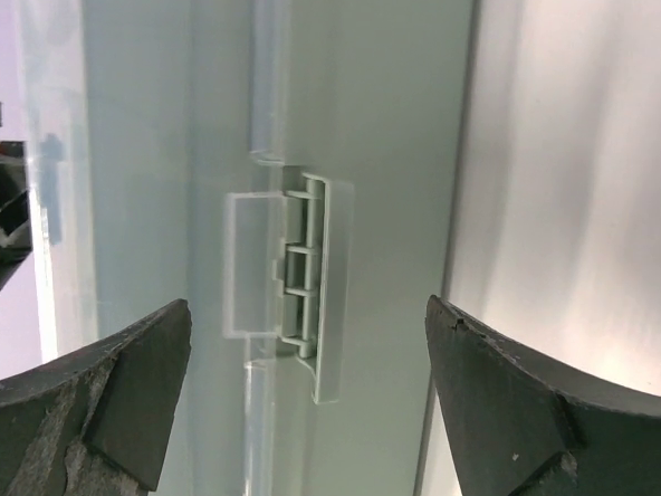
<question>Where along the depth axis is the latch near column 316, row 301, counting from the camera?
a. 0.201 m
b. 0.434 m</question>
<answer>a.</answer>
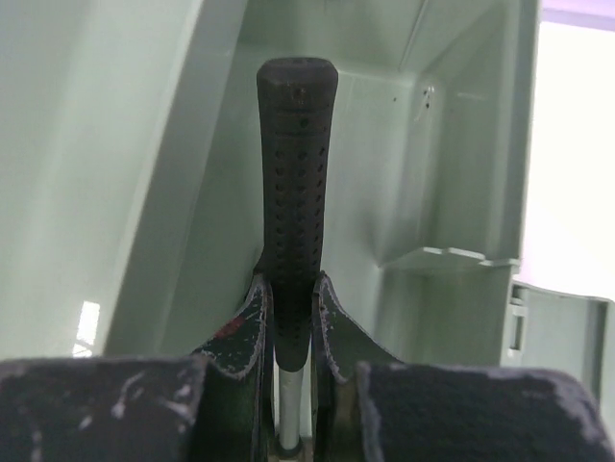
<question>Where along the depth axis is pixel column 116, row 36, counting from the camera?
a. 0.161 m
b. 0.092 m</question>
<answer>a.</answer>
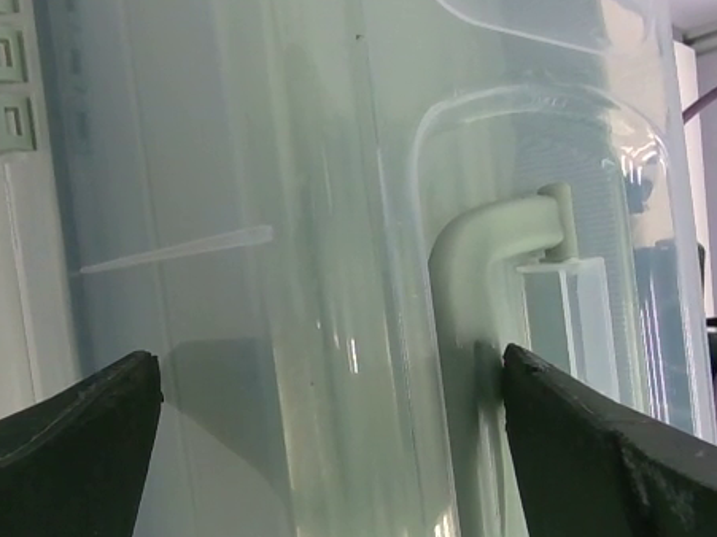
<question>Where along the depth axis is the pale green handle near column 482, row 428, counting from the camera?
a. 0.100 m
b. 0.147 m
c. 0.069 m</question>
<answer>b.</answer>
